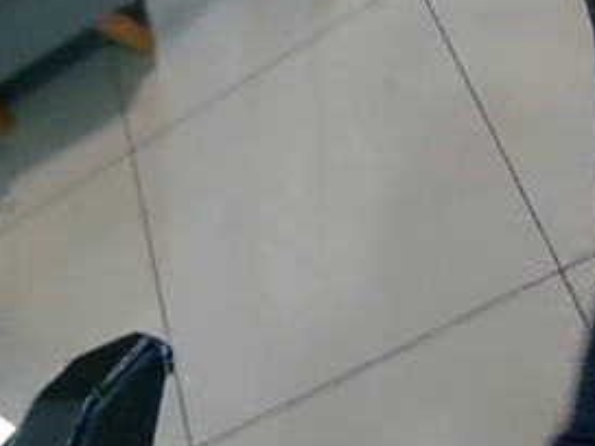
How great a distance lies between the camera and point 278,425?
1105 millimetres

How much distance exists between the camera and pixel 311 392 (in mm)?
1105

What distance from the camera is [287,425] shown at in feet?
3.610

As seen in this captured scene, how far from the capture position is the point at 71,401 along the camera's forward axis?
0.089m

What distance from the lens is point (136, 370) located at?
99 mm

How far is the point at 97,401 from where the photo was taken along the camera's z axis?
0.089 metres
